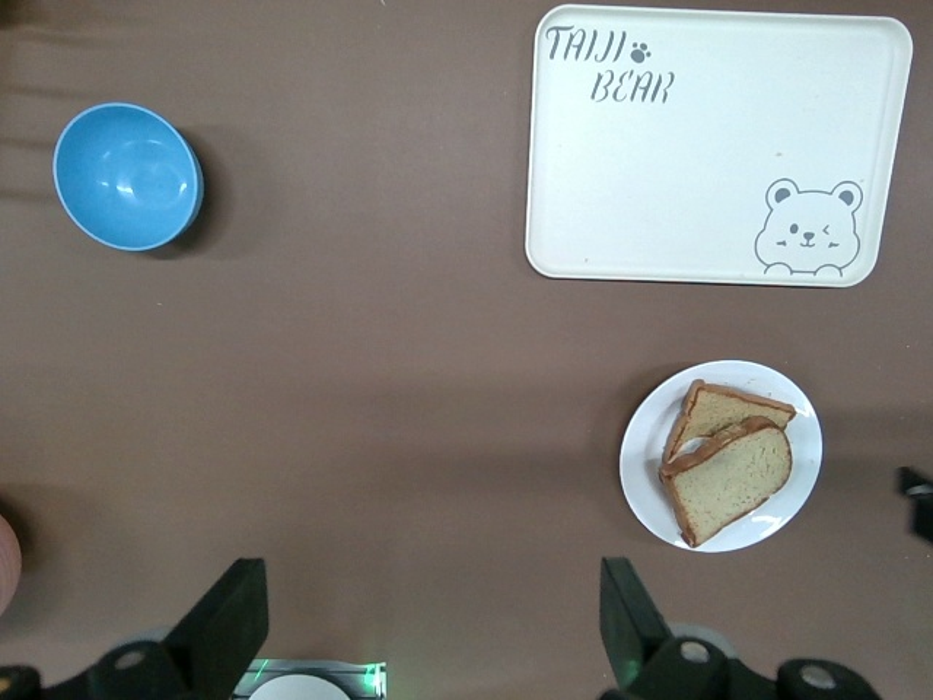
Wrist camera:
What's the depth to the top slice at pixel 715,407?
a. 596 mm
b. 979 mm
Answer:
a
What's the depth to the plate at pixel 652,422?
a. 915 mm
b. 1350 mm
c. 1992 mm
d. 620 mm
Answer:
d
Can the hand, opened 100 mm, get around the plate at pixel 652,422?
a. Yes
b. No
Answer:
b
